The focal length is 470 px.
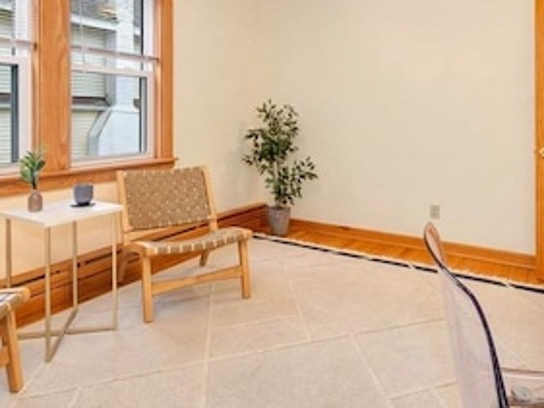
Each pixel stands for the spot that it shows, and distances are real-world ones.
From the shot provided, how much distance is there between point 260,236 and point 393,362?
2.18 m

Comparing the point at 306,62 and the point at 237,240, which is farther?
the point at 306,62

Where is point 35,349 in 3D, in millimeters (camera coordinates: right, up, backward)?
(-1180, -695, -2416)

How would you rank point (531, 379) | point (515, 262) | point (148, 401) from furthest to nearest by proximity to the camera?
point (515, 262) → point (148, 401) → point (531, 379)

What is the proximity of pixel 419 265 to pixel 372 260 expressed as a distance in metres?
0.34

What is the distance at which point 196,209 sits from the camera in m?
3.33

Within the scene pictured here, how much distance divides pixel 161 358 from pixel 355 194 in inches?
99.2

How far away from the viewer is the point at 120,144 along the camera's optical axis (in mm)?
3388

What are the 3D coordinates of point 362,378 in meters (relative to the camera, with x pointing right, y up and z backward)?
(0.38, -0.73, -2.23)

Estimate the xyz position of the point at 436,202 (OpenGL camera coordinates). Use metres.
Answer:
(1.33, 0.05, -3.98)

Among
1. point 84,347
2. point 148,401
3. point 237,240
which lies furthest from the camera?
point 237,240

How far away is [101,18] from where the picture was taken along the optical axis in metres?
3.06

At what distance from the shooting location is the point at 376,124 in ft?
13.6

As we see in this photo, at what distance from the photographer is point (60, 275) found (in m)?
2.89

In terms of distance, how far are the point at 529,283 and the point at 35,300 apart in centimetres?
316

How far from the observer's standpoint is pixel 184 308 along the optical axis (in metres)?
2.91

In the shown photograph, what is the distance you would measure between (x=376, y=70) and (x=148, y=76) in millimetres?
1971

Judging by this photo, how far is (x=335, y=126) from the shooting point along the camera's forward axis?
4346 mm

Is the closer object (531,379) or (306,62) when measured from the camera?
(531,379)

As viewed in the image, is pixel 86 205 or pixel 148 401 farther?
pixel 86 205

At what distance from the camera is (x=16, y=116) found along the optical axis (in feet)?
8.68

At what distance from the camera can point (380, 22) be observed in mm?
3949

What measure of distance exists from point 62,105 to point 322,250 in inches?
90.9
